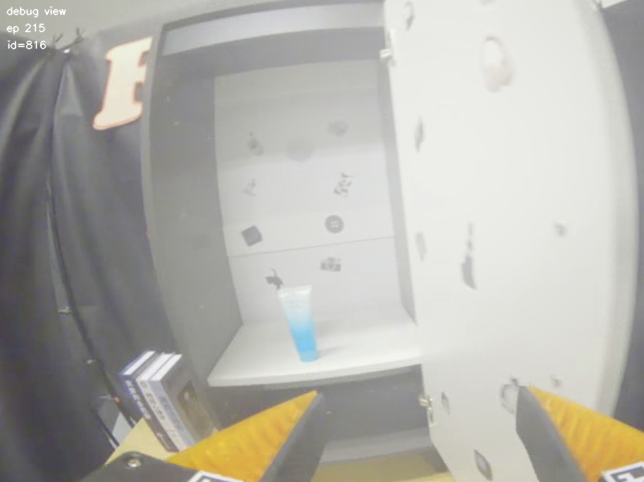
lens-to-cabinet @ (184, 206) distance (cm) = 56.1
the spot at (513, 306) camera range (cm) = 20.4
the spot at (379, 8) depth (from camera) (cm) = 48.5
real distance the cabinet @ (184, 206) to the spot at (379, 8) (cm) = 47.4
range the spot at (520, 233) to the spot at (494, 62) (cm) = 12.4
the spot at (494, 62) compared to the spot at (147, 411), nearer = spot at (494, 62)
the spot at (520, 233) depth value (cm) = 18.8
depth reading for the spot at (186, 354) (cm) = 47.6
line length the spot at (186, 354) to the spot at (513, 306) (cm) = 43.7
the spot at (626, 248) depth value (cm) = 11.3
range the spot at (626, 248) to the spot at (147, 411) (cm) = 87.9
